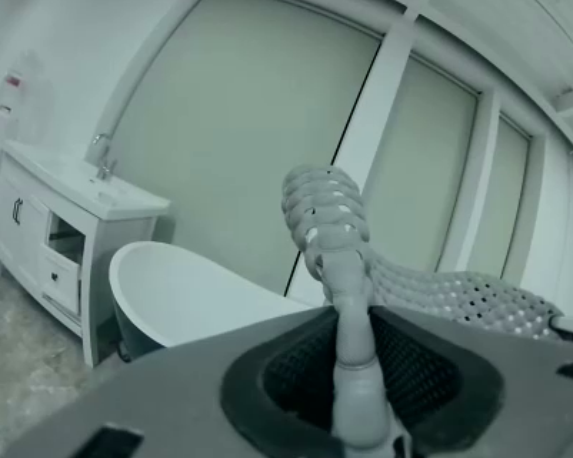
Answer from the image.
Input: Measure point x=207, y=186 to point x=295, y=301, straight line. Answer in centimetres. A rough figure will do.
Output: 87
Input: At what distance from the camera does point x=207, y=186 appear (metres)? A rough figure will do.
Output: 1.37
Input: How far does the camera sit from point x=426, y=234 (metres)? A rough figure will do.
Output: 1.33
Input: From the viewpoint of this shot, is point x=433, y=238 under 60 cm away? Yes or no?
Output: No.
